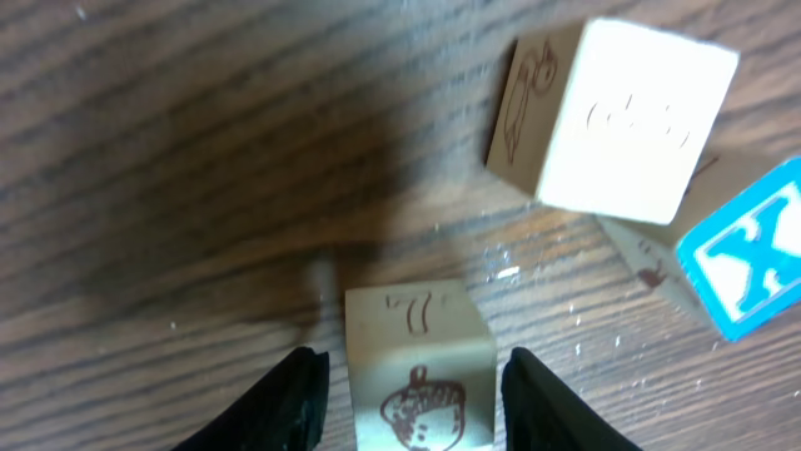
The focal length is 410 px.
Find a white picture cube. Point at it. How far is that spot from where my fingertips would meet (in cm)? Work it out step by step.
Where the fingertips would meet: pixel (397, 370), depth ≈ 9.5 cm
White picture cube: pixel (618, 85), depth ≈ 6.7 cm
Forward = object depth − fingertip depth = 6.7 − 9.5 = -2.8 cm
Right of the fingertips ≈ 3.7 cm
Down from the fingertips ≈ -5.7 cm
Total distance = √(forward² + right² + down²) = √((-2.8)² + 3.7² + (-5.7)²) = 7.3 cm
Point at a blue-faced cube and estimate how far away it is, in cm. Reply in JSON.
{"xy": [719, 261], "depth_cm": 8.1}
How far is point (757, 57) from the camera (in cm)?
9.9
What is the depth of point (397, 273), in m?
0.106
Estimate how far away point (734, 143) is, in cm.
10.7
